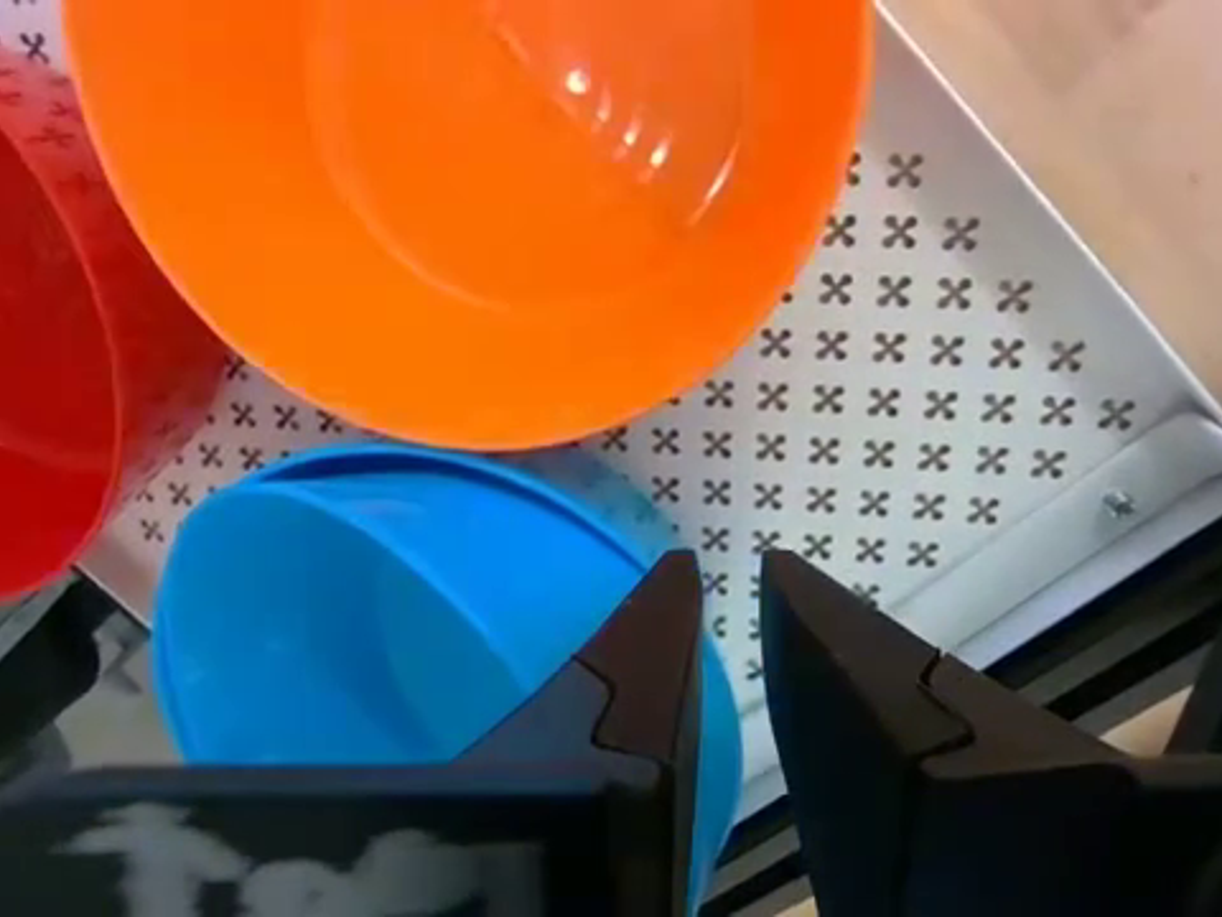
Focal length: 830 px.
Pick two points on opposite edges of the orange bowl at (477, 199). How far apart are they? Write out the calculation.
Real size ≈ 10.8 cm
Edges: (136, 225), (821, 225)
Size in the image = 821 - 136 = 685 px
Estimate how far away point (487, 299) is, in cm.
17.2
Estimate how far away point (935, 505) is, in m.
0.177
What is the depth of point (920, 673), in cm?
7.2
